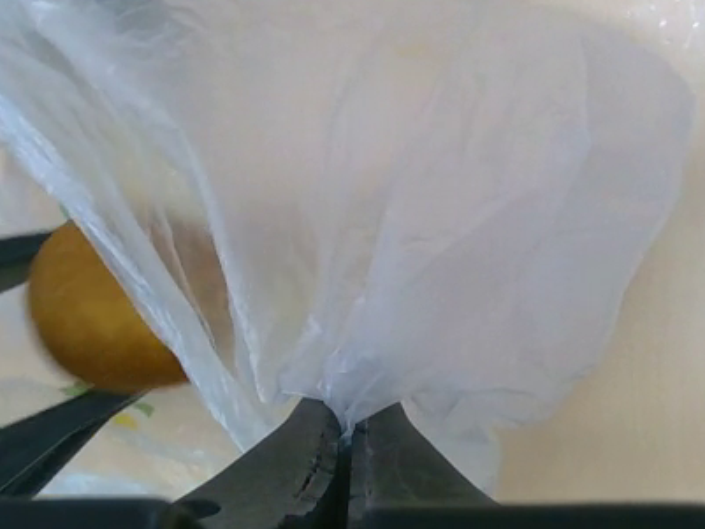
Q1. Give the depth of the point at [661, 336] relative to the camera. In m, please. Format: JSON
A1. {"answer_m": 0.258}

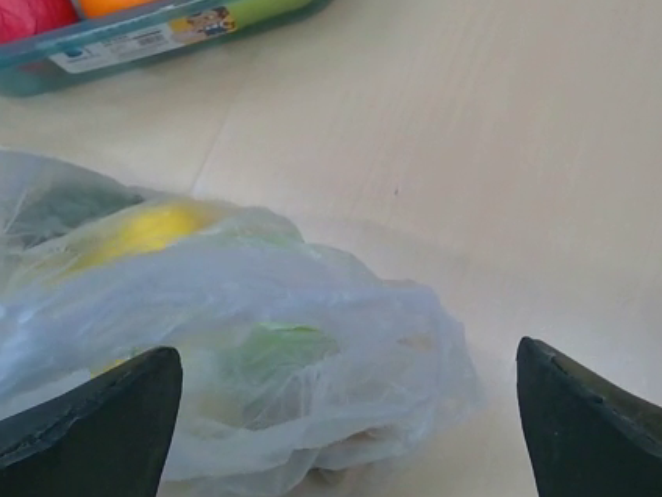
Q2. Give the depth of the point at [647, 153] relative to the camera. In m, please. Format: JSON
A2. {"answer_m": 0.394}

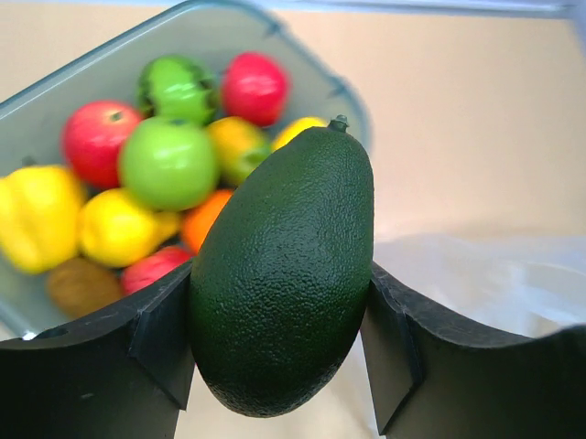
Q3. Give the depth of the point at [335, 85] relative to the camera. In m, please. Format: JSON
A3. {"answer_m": 0.382}

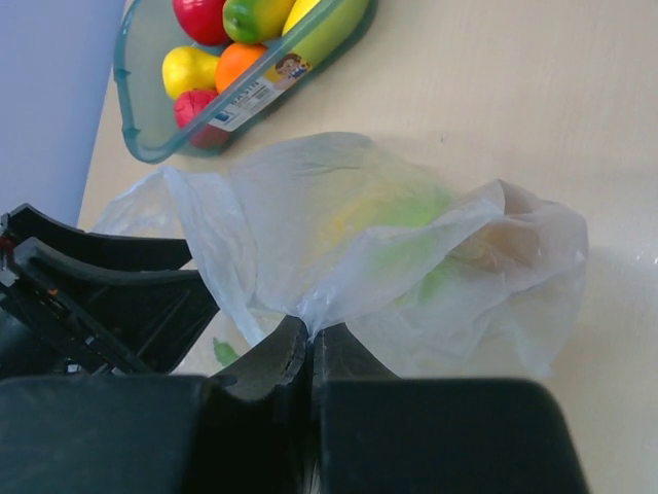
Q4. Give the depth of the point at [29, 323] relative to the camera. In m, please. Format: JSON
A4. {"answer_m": 0.201}

